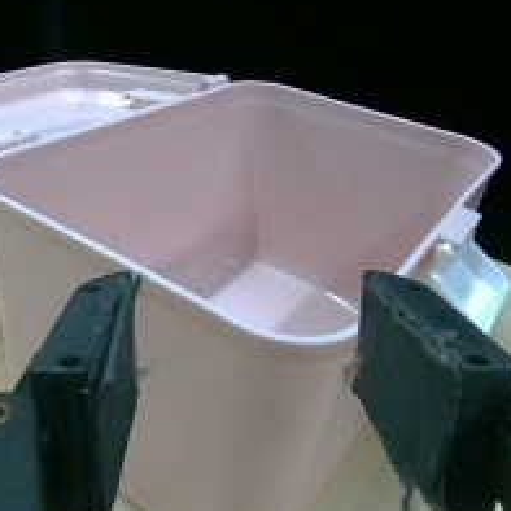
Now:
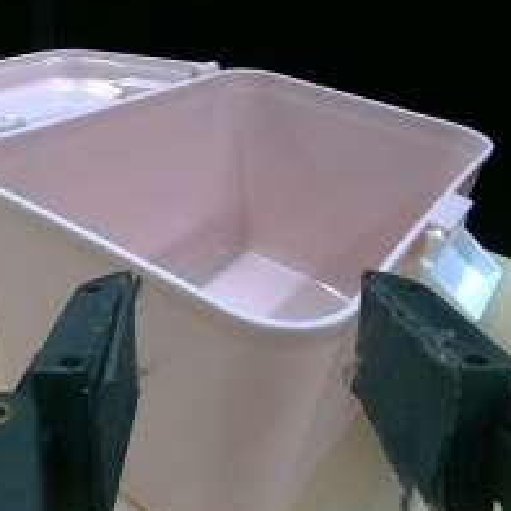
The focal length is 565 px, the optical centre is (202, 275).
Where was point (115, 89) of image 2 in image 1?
[125, 100]
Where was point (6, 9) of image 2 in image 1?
[15, 18]
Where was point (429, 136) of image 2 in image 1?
[437, 148]
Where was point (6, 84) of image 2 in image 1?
[17, 95]
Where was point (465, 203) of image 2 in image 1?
[473, 217]
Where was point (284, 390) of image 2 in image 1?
[295, 404]
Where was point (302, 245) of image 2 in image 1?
[310, 255]
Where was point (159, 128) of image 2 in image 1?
[169, 140]
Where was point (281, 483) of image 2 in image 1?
[291, 496]
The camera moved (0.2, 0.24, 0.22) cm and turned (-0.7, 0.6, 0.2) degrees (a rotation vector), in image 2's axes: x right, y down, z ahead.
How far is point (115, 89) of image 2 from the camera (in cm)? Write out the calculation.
Match in image 1: (125, 100)
Lens distortion: small
With the camera's turn undone = (125, 100) rotated by (0.7, -0.6, -0.2) degrees = (118, 92)
Disparity in x = 118 − 115 = 3 px, too small to triangulate
Depth ≈ 40.2 cm
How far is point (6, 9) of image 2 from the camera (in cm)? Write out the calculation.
Match in image 1: (15, 18)
Lens distortion: small
With the camera's turn undone = (15, 18) rotated by (0.7, -0.6, -0.2) degrees = (6, 9)
Disparity in x = 6 − 6 = 0 px, too small to triangulate
Depth ≈ 130.1 cm
